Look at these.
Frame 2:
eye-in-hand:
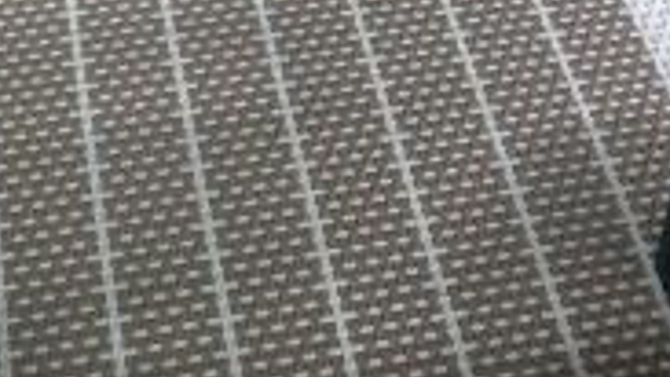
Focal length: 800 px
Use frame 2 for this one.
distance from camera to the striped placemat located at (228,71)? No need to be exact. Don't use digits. eleven centimetres
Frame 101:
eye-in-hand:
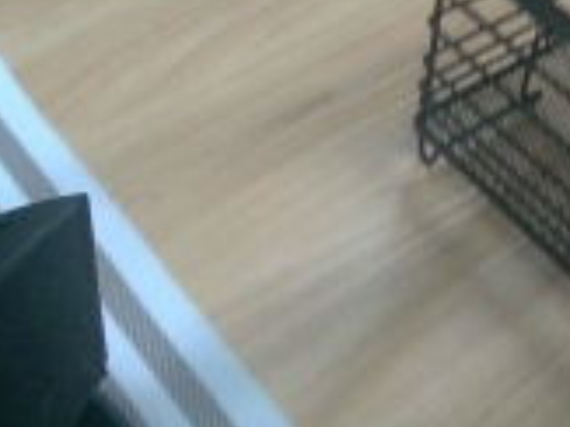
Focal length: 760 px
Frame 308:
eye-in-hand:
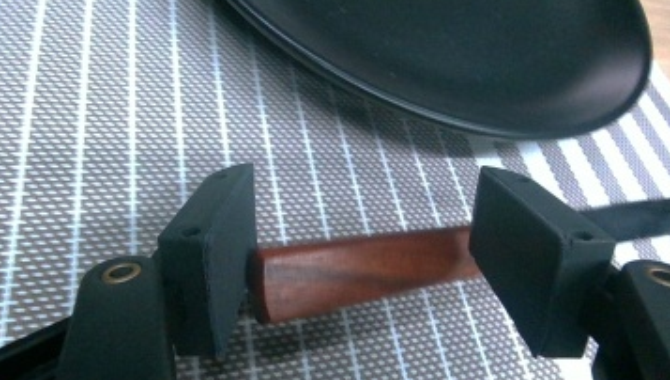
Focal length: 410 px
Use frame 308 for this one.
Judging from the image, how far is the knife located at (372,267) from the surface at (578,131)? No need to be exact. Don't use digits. nine centimetres
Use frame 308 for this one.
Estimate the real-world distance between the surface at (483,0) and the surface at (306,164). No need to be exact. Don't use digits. thirteen centimetres
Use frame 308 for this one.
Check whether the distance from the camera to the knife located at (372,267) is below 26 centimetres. yes
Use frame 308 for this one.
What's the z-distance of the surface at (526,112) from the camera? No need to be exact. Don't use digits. fourteen centimetres
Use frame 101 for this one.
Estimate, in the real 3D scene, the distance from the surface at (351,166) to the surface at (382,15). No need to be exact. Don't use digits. ten centimetres
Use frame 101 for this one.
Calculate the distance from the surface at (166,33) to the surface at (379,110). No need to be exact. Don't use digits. twelve centimetres
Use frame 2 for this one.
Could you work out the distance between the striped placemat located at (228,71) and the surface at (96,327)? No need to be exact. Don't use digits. four centimetres
